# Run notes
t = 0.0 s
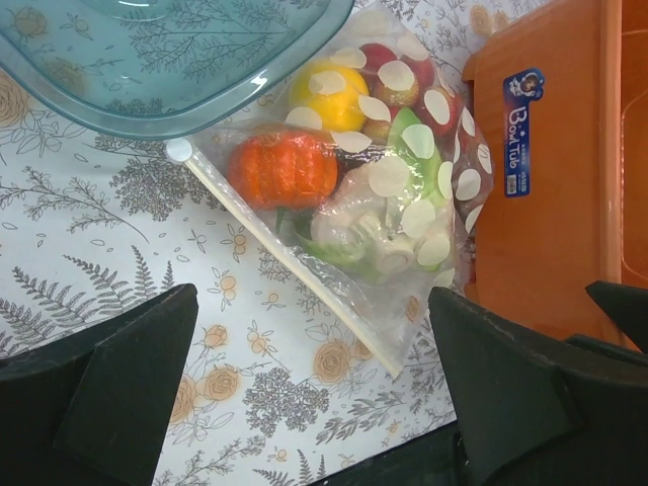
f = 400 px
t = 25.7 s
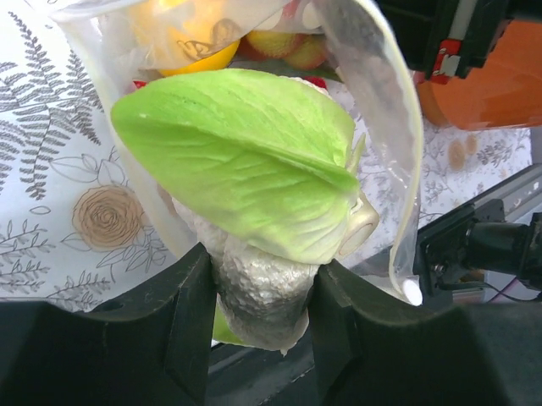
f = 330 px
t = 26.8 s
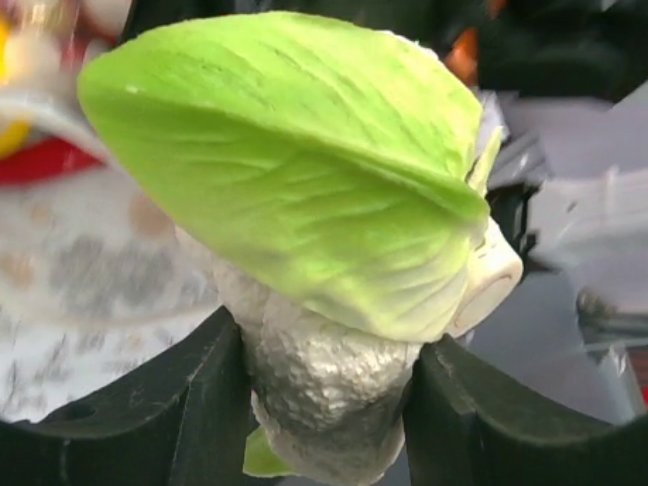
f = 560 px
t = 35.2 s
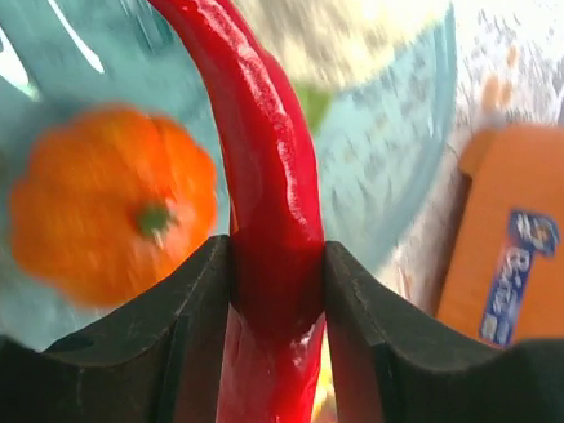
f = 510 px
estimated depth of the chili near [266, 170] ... 0.128 m
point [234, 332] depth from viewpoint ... 0.147 m
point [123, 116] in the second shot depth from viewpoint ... 0.095 m
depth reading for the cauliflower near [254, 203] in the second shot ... 0.102 m
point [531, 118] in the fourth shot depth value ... 0.602 m
